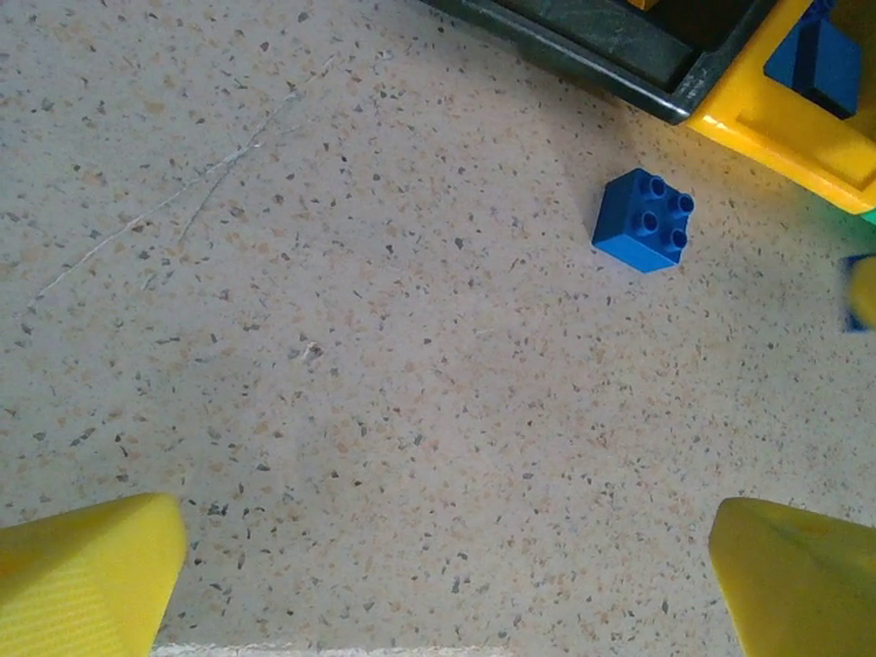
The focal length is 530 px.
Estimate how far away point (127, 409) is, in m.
0.154
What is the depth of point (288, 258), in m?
0.177
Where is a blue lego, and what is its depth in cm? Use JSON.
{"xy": [643, 212], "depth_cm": 21.1}
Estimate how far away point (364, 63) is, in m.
0.195
